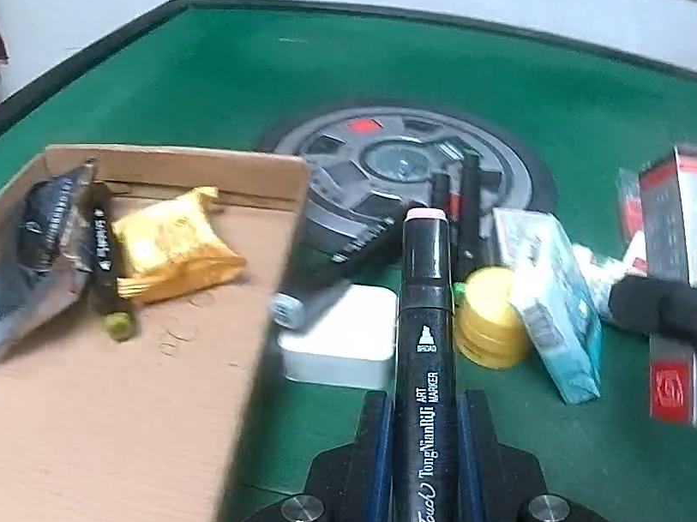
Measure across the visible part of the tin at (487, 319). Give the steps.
Physical span ≈ 5.0 cm
Edges: (475, 271), (500, 369)
Span in pixels = √((500 - 475)² + (369 - 271)²) = 101 px
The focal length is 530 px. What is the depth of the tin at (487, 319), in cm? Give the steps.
Depth = focal length · physical span / span in pixels = 530 · 5.0 / 101 = 26.2 cm
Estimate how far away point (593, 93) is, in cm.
55.5
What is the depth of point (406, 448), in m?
0.106
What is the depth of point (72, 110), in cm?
41.9
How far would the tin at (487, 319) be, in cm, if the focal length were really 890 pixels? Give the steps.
Depth = focal length · physical span / span in pixels = 890 · 5.0 / 101 = 44.1 cm
